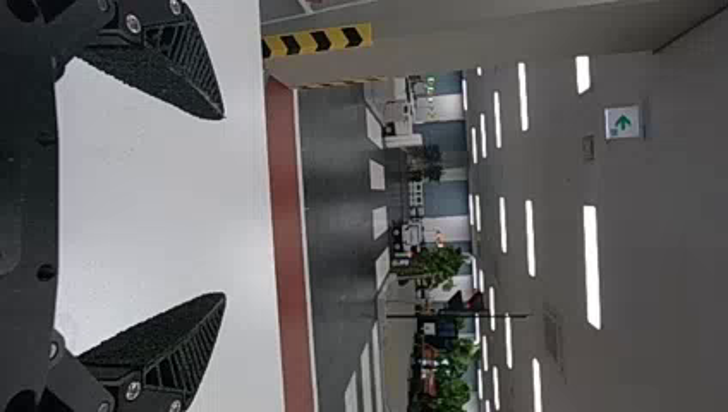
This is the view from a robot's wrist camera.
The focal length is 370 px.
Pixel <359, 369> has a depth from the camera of 490.8 centimetres.
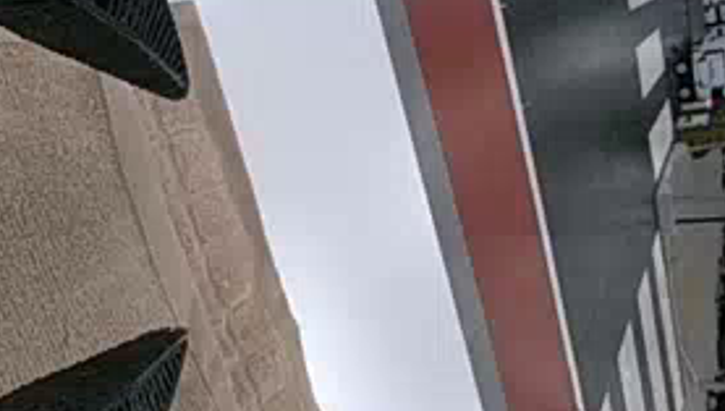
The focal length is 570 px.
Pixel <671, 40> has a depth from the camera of 802.2 centimetres.
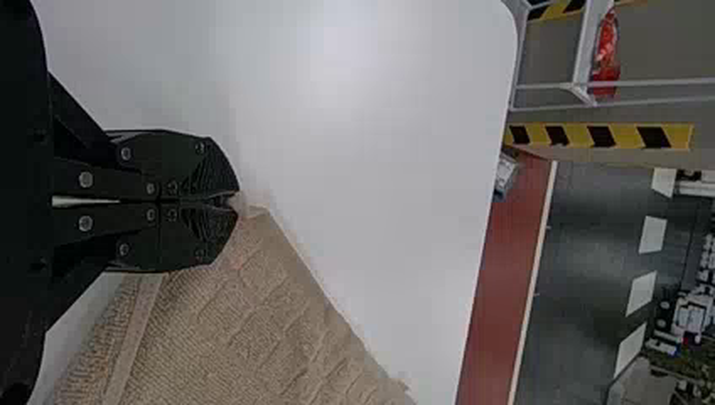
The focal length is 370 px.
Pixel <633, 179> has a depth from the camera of 436.0 centimetres.
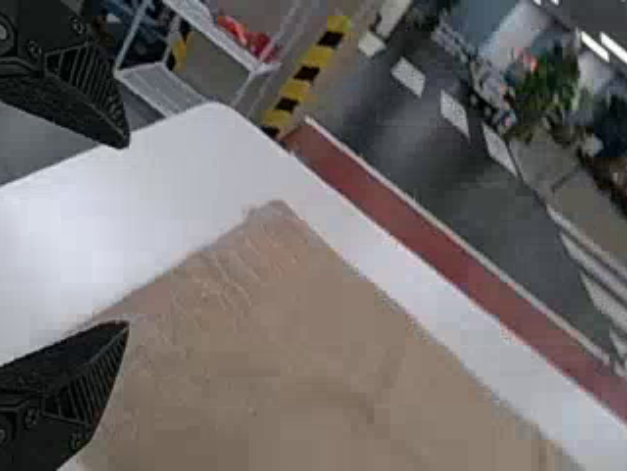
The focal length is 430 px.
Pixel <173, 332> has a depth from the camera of 31.3 centimetres.
